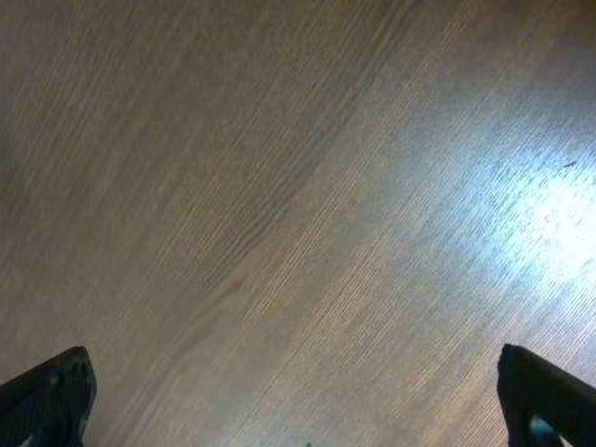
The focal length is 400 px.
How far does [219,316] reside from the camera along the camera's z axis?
34.4cm

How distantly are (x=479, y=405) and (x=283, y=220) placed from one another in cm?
24.7

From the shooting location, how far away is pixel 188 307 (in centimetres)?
34.2

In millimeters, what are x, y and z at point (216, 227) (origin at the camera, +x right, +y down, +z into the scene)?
(-67, 4, 329)

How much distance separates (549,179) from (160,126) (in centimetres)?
31.3

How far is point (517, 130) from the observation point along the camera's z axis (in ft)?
1.047

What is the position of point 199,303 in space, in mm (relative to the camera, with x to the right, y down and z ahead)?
(-84, 68, 341)

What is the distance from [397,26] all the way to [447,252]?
18.2 cm

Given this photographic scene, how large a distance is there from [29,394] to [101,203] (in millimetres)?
274

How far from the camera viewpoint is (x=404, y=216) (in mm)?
331

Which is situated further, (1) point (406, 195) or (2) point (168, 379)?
(2) point (168, 379)

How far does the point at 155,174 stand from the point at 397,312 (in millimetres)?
232

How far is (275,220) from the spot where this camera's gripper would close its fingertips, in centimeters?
23.7

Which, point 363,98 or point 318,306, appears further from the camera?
point 318,306

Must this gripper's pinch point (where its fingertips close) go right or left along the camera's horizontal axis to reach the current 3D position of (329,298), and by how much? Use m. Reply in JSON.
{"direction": "right", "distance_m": 0.030}

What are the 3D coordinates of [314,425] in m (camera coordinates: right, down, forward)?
(0.015, 0.184, 0.368)

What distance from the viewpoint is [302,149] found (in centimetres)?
31.8

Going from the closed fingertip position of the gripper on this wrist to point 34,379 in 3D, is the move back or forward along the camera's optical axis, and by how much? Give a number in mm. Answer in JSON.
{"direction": "back", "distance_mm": 18}

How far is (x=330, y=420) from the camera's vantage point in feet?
1.206

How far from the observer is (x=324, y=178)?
0.323 m

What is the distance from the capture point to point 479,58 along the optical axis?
30.8 cm

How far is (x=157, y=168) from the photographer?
31.8 cm

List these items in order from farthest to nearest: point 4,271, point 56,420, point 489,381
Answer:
point 489,381, point 4,271, point 56,420

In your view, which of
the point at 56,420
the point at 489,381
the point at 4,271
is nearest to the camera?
the point at 56,420

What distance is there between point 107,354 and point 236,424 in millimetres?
132

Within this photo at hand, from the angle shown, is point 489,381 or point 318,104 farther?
point 489,381

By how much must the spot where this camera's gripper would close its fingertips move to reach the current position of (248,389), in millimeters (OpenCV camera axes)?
(-41, 114, 264)
